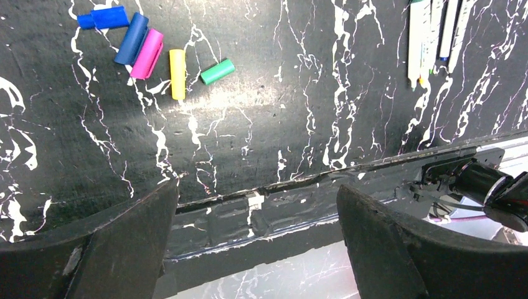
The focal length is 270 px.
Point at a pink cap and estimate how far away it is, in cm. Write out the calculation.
Location: (152, 45)
Edges: (138, 78), (159, 31)
Size in the image = sqrt((159 - 138)^2 + (78 - 31)^2) = 51 px
Physical size ≈ 4.1 cm
Depth = focal length * physical size / size in the image = 270 * 4.1 / 51 = 21.7 cm
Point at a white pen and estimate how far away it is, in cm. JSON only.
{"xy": [446, 25], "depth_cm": 32.5}
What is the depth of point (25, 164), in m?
0.225
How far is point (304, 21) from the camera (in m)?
0.264
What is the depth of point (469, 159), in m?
0.456
